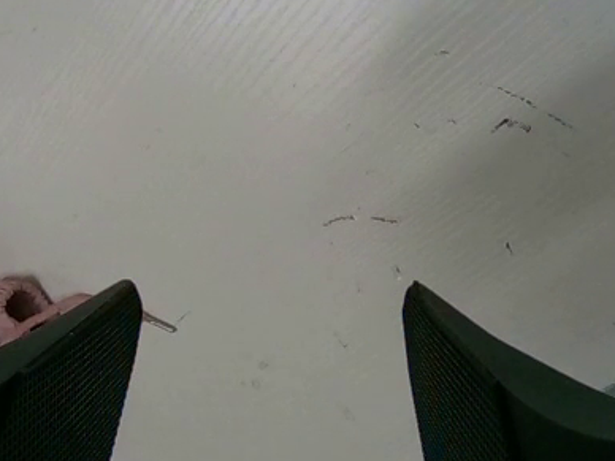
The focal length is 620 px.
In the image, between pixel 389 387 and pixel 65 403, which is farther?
pixel 389 387

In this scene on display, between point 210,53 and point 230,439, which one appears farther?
point 230,439

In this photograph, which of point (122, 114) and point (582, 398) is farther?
point (122, 114)

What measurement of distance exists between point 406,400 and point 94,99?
8.65 inches

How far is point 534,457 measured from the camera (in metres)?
0.07

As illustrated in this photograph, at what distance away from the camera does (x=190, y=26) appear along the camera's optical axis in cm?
27.0

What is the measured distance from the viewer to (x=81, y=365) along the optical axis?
10.9 cm

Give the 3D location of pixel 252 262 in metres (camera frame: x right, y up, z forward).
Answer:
(-0.028, -0.016, 0.315)

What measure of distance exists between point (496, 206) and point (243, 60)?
0.13 meters

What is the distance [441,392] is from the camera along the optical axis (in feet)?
0.37

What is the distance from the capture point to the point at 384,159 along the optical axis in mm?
271

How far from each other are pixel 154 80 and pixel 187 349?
0.504 ft

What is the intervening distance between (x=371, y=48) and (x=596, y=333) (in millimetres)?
161

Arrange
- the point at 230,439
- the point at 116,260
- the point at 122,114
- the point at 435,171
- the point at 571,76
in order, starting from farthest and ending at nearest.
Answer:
the point at 230,439 → the point at 116,260 → the point at 122,114 → the point at 435,171 → the point at 571,76

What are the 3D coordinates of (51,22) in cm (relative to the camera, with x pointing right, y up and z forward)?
(-12.1, 9.8, 28.9)

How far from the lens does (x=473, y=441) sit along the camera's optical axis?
9.3 centimetres

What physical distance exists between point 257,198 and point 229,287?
56mm

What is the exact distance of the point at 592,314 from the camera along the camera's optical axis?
0.903ft

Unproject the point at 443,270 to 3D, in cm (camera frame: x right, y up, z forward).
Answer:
(6.2, -1.8, 28.7)

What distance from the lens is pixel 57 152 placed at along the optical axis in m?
0.32

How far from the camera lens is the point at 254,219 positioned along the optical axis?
0.995 ft

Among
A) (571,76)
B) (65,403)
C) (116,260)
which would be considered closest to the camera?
(65,403)
